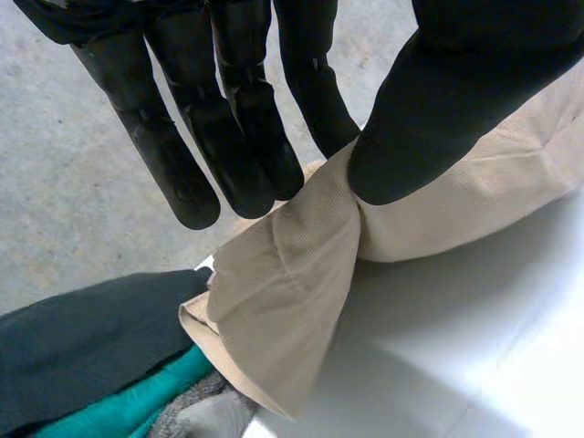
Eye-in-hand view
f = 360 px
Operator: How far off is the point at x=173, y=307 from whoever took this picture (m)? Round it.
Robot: 0.31m
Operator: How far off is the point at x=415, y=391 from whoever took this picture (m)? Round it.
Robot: 0.19m
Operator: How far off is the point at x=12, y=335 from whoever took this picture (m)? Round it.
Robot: 0.27m
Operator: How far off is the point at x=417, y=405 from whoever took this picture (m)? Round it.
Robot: 0.19m
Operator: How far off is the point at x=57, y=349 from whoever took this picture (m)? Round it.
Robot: 0.26m
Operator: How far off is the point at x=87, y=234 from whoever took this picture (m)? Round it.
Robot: 0.57m
